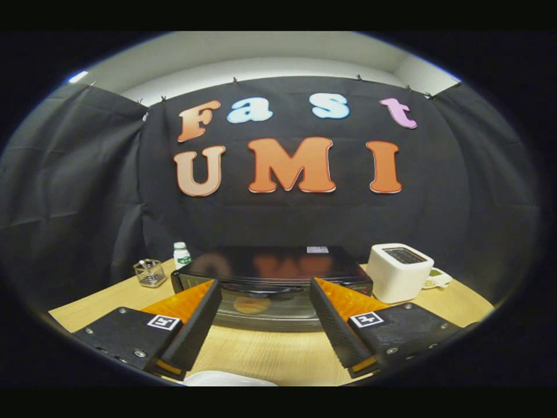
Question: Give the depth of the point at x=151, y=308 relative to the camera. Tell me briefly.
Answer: The estimated depth of the point at x=151, y=308 from the camera is 81 millimetres.

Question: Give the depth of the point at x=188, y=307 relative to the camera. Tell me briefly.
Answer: The estimated depth of the point at x=188, y=307 from the camera is 94 millimetres.

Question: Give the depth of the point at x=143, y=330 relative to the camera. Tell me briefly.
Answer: The estimated depth of the point at x=143, y=330 from the camera is 52 millimetres.

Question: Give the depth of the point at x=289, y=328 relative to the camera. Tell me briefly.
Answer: The estimated depth of the point at x=289, y=328 from the camera is 290 millimetres.

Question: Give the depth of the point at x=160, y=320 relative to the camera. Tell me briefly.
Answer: The estimated depth of the point at x=160, y=320 from the camera is 65 millimetres.

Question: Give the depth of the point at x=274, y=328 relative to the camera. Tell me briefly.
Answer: The estimated depth of the point at x=274, y=328 from the camera is 294 millimetres.

